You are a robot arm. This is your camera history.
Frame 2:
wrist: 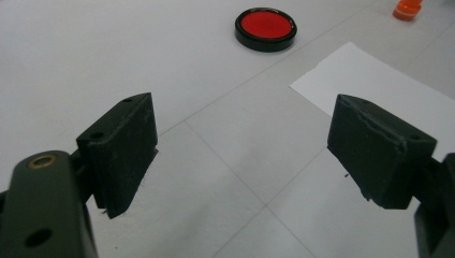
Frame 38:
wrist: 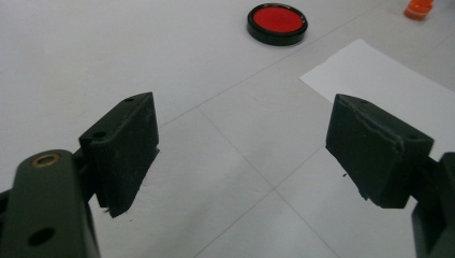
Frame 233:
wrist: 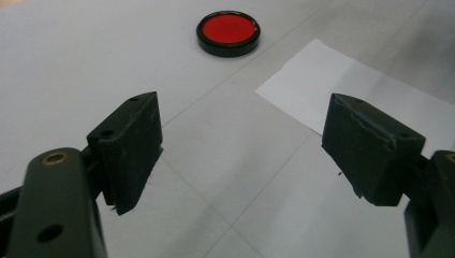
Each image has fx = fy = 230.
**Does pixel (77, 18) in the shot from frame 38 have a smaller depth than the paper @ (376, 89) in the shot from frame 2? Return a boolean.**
False

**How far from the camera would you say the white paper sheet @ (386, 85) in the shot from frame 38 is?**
About 0.226 meters

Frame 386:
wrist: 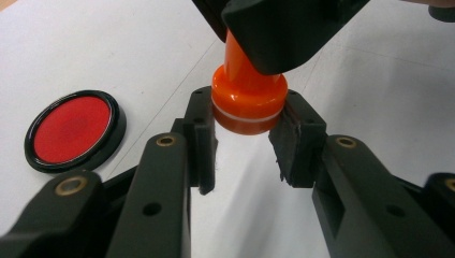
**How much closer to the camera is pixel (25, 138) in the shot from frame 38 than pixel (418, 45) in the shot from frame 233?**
0.082 meters

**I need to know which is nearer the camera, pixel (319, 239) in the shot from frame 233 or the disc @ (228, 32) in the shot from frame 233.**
Pixel (319, 239) in the shot from frame 233

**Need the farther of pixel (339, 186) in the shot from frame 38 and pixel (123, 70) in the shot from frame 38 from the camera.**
Pixel (123, 70) in the shot from frame 38

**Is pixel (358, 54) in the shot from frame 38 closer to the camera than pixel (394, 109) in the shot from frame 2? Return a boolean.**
False

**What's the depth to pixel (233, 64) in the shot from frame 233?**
About 0.235 meters

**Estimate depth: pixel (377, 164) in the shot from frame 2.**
About 0.078 meters

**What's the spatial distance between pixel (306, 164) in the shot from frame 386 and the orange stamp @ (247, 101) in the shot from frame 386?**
About 0.032 meters

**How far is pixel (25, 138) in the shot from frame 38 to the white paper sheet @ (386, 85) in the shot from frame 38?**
About 0.316 meters

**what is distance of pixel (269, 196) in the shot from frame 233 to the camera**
About 0.157 meters

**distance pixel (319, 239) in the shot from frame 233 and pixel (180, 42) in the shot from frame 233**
About 0.226 meters

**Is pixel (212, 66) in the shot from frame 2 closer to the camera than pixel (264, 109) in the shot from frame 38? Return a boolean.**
False

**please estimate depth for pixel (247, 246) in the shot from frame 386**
About 0.124 meters

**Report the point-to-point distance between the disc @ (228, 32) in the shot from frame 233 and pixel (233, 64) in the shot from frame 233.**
About 0.040 meters

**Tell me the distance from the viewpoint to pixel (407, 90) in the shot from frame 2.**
About 0.224 meters

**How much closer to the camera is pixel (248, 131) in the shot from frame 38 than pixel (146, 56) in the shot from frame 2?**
0.052 meters

